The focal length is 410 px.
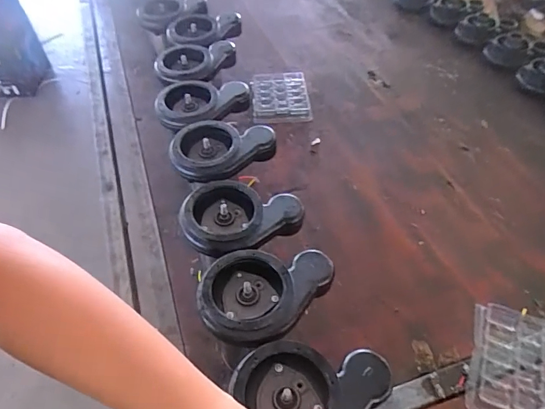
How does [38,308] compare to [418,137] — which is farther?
[418,137]

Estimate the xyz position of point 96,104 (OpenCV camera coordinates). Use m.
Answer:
(-0.439, -0.249, 1.017)

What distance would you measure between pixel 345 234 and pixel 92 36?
957 mm

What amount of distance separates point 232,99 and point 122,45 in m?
0.614

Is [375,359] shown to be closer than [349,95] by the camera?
Yes

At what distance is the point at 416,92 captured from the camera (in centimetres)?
107.5

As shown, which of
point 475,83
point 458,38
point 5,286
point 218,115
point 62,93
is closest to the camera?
point 5,286

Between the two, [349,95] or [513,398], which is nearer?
[513,398]

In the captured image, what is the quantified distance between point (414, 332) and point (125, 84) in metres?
0.906

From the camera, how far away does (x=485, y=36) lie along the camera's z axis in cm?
120.2

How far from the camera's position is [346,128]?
0.941 m

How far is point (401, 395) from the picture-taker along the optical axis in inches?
22.59

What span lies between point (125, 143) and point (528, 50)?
1111 mm

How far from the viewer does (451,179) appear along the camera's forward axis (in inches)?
33.74

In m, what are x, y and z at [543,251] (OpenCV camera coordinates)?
(0.494, 0.086, 0.741)

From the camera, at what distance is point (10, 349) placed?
276 mm

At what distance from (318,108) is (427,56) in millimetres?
457

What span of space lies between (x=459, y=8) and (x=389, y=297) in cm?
105.5

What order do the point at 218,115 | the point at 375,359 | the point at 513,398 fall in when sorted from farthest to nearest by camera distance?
the point at 218,115
the point at 513,398
the point at 375,359

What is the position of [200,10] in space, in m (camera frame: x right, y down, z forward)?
(-0.161, -0.437, 0.929)

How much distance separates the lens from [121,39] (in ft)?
3.790

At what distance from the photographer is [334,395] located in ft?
1.333

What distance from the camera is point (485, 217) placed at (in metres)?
0.795
